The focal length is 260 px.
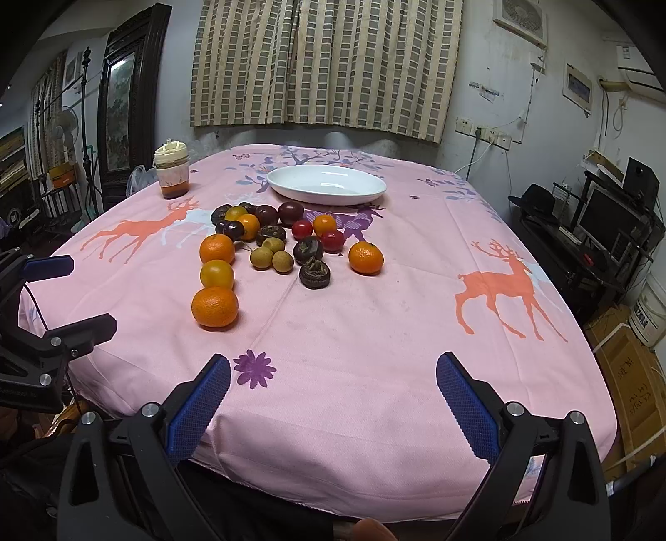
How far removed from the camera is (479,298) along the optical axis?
0.931ft

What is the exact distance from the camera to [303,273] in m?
0.279

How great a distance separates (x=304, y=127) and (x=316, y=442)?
4.659 ft

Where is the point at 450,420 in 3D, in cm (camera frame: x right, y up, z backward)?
(8.4, -9.9, -15.4)

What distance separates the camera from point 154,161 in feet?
1.349

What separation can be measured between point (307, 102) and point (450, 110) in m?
0.734

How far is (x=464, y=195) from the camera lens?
611 millimetres

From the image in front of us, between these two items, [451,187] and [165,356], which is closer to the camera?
[165,356]

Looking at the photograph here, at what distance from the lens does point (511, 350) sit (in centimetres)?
21.8

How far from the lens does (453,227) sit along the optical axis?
44.6 centimetres

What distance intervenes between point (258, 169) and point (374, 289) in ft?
1.763

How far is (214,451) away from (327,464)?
79 millimetres

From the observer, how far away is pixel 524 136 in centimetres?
96.1

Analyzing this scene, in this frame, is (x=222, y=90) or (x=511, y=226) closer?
(x=222, y=90)

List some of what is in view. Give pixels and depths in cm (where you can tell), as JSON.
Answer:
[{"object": "plate", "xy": [327, 184], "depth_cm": 56.9}, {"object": "dark framed cabinet", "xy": [125, 108]}]

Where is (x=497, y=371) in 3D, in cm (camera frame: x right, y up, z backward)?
(15.5, -8.4, -19.8)

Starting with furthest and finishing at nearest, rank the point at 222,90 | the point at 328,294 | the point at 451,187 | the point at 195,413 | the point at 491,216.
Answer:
the point at 222,90, the point at 451,187, the point at 491,216, the point at 328,294, the point at 195,413

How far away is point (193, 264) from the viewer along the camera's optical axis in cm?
29.4
